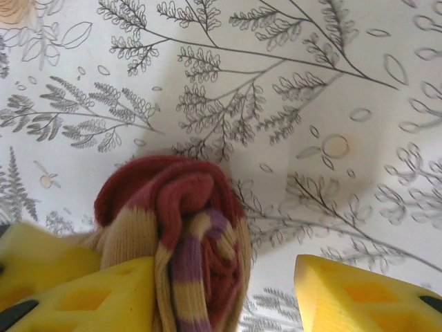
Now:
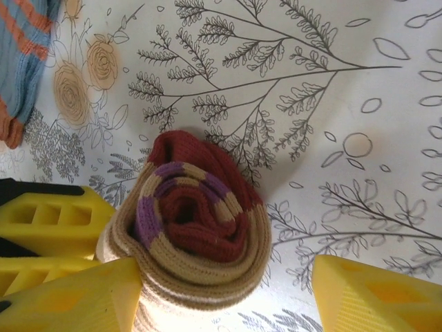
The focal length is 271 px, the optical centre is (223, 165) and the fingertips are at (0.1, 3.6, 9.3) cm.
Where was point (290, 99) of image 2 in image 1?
[289, 84]
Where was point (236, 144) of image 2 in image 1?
[217, 111]
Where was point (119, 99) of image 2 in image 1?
[80, 12]
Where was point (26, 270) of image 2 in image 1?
out of view
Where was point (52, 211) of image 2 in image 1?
out of view
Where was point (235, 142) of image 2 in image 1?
[216, 108]
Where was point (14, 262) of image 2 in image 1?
out of view
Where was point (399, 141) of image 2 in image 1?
[371, 153]
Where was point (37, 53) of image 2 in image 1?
out of view
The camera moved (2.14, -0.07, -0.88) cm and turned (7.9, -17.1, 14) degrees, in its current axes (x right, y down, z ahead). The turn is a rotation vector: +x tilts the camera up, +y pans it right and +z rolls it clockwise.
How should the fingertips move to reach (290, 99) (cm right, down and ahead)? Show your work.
In image 1: (289, 84)
Lens distortion: small
Corrected for the turn = (289, 84) rotated by (-7.9, 17.1, -14) degrees = (359, 92)
Disparity in x = 359 - 290 = 69 px
Pixels from centre = 359 - 223 = 136 px
Depth = (focal length × move right - pixels from centre × move ahead) / disparity = (271 × 2.14 - 136 × (-0.88)) / 69 = (579.94 - (-119.68)) / 69 = 699.62 / 69 = 10.1 cm
Right of the camera = (x - centre x) × depth / focal length = (290 - 223) × 10.1 / 271 = 2.5 cm
Down from the camera = (y - centre y) × depth / focal length = (99 - 165) × 10.1 / 271 = -2.5 cm
From the fingertips = (right, down, depth) - fingertips = (2.5, -2.5, 10.1) - (0.1, 3.6, 9.3) = (2.4, -6.1, 0.8) cm
Is that point where the fingertips would close? no
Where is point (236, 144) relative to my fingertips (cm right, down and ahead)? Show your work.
In image 1: (217, 111)
Lens distortion: small
Corrected for the turn = (217, 111) rotated by (-7.9, 17.1, -14) degrees = (290, 141)
Disparity in x = 290 - 236 = 54 px
Pixels from centre = 290 - 223 = 67 px
Depth = (focal length × move right - pixels from centre × move ahead) / disparity = (271 × 2.14 - 67 × (-0.88)) / 54 = (579.94 - (-58.96)) / 54 = 638.9 / 54 = 11.8 cm
Right of the camera = (x - centre x) × depth / focal length = (236 - 223) × 11.8 / 271 = 0.6 cm
Down from the camera = (y - centre y) × depth / focal length = (144 - 165) × 11.8 / 271 = -0.9 cm
From the fingertips = (right, down, depth) - fingertips = (0.6, -0.9, 11.8) - (0.1, 3.6, 9.3) = (0.5, -4.5, 2.5) cm
Is that point where the fingertips would close? no
